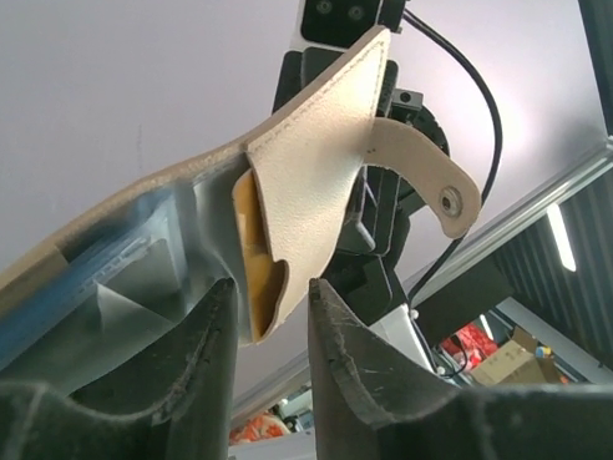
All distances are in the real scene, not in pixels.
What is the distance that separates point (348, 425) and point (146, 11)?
0.615 m

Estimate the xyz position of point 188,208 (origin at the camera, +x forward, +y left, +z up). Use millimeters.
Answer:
(120, 27, 5)

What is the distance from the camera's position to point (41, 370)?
4.42 inches

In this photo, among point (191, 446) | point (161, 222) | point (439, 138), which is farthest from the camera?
point (439, 138)

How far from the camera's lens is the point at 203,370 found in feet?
0.276

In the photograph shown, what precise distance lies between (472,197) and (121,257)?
0.350 feet

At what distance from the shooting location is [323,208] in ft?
0.556

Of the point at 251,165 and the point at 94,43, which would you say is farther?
the point at 94,43

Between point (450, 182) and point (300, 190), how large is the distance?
0.169ft

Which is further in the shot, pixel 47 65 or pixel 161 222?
pixel 47 65

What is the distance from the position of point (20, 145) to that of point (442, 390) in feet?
2.087

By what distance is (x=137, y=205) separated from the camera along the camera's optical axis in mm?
109

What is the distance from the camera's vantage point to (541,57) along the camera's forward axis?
0.816m

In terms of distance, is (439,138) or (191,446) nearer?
(191,446)

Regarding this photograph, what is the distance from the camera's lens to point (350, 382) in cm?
7.9

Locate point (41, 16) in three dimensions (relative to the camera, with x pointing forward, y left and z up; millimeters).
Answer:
(550, 282, 227)

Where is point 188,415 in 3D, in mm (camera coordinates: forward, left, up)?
(67, 15, -23)

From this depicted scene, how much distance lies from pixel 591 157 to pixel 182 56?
0.714 meters

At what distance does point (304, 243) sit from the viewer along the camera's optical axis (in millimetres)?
165

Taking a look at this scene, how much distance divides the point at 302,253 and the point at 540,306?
16.277ft

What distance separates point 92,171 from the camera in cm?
63.8

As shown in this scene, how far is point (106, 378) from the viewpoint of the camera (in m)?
0.080

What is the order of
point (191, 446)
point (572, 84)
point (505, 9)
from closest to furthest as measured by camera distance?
point (191, 446), point (505, 9), point (572, 84)
